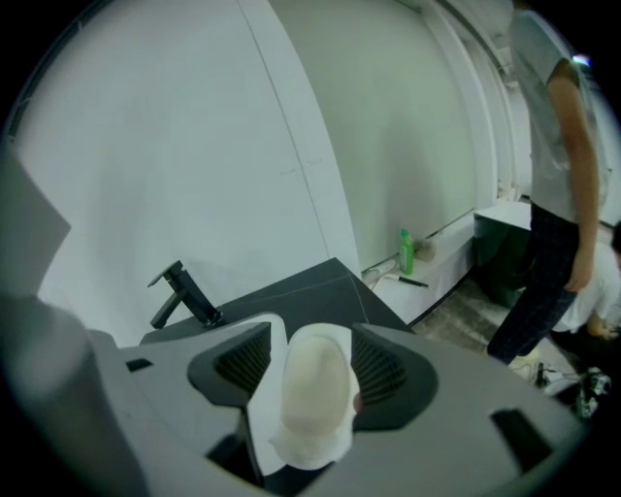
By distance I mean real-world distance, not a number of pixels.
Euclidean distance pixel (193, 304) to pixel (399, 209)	91.0 centimeters.
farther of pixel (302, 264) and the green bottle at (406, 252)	The green bottle at (406, 252).
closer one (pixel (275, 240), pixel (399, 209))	Pixel (275, 240).
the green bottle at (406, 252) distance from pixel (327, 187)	51.5 centimeters.
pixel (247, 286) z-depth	38.4 centimeters.
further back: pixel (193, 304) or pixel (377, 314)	Pixel (193, 304).
